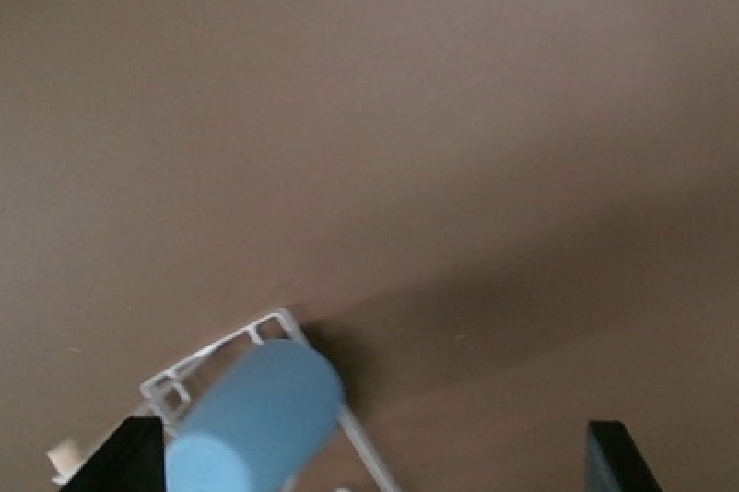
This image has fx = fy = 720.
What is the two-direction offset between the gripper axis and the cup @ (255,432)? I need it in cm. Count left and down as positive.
8.3, 10.5
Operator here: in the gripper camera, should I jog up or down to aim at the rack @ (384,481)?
down
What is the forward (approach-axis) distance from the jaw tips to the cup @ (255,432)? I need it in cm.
21.8
